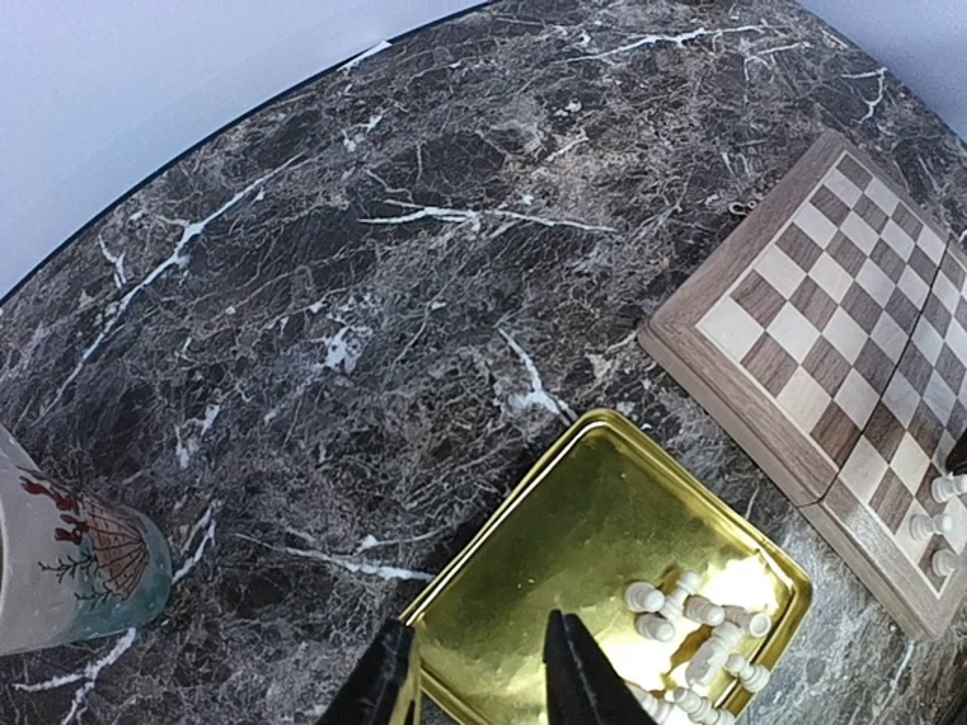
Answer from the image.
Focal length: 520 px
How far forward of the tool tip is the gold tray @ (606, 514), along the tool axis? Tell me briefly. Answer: Looks like 14.3 cm.
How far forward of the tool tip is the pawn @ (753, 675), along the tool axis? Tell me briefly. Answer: Looks like 6.3 cm.
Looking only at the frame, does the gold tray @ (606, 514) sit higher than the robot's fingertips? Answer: Yes.
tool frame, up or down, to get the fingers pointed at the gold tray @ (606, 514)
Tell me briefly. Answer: Move the gripper down.
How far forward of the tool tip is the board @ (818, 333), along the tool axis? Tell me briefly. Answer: Looks like 19.3 cm.
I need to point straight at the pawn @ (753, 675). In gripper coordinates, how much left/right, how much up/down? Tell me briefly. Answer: You'd move 14.5 cm right and 14.6 cm down.
